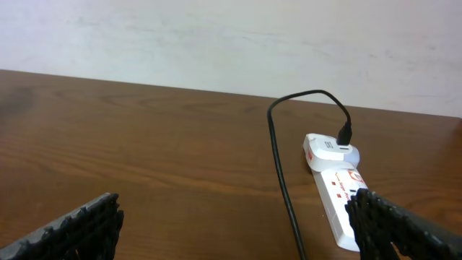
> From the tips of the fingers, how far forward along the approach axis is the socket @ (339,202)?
Looking down the gripper's axis, the fingertips are behind the socket @ (339,202) by 15.5 centimetres.
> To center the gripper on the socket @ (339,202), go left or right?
From the hand's current position, the socket @ (339,202) is to the right.
